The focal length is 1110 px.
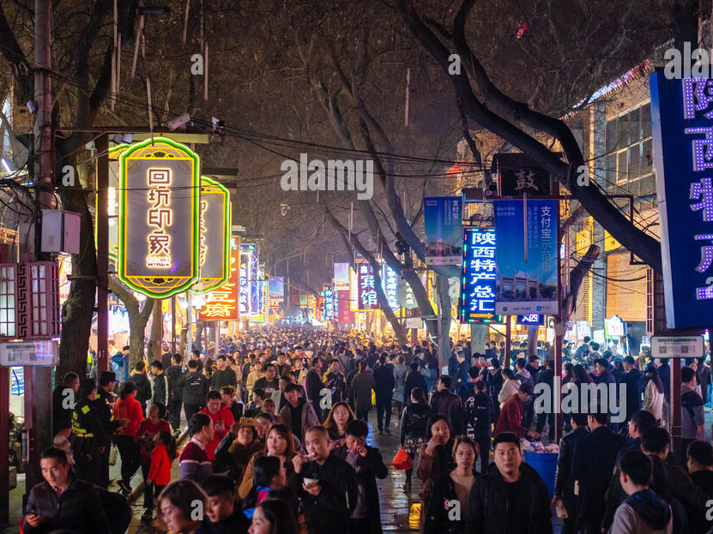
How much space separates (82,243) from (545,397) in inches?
361

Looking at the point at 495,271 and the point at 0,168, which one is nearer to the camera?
the point at 495,271

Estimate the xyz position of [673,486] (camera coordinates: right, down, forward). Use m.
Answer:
(2.39, 1.65, 8.53)

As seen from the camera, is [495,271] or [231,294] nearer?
[495,271]

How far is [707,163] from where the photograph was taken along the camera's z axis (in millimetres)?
12578

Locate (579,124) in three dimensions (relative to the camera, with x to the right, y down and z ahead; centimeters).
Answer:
(648, -414, 3231)

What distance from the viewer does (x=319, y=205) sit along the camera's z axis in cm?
4475

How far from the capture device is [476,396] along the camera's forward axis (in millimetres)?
18361

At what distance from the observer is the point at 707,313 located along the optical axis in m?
12.6

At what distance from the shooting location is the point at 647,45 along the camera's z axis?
82.3ft

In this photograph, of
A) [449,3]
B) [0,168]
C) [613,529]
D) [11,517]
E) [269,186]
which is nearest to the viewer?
[613,529]

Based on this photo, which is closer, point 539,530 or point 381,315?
point 539,530

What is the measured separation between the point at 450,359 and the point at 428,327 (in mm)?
6228

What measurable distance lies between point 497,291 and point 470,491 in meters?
13.3

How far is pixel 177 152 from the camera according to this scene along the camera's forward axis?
21.1m

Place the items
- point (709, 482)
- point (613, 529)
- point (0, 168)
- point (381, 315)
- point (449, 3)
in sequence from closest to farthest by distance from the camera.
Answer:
point (613, 529) < point (709, 482) < point (449, 3) < point (0, 168) < point (381, 315)

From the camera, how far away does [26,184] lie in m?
17.4

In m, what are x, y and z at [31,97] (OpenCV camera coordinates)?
(-5.20, -2.71, 17.51)

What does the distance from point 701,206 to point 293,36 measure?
1487 centimetres

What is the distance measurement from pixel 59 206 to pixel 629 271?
28838 mm

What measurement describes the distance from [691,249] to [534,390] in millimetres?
9814

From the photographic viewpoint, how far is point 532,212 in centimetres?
2140

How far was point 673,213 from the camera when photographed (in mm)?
12719
